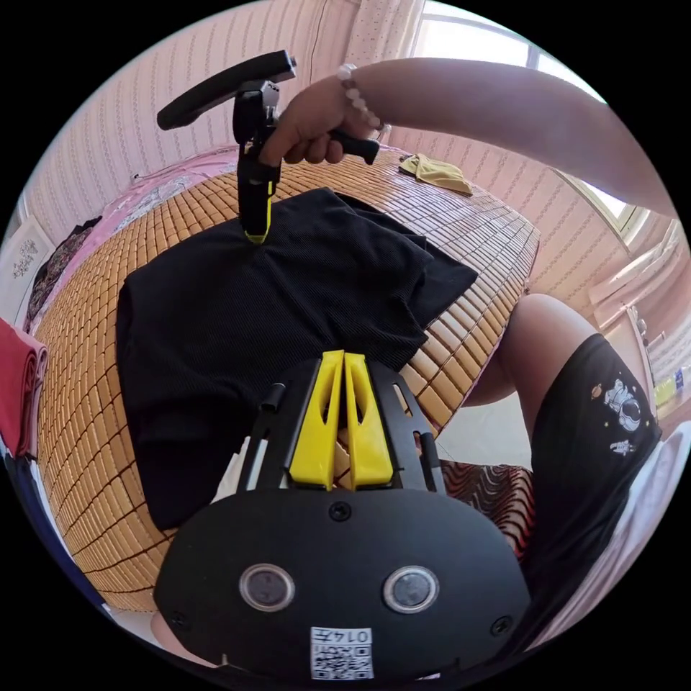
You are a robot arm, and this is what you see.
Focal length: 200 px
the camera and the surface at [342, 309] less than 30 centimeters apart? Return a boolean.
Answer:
True
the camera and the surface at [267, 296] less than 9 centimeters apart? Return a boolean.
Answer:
False
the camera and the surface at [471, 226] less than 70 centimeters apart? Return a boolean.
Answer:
True
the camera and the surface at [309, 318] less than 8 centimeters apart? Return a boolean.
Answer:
False
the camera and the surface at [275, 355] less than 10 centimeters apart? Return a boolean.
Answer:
False
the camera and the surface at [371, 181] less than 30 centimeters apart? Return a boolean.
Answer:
False
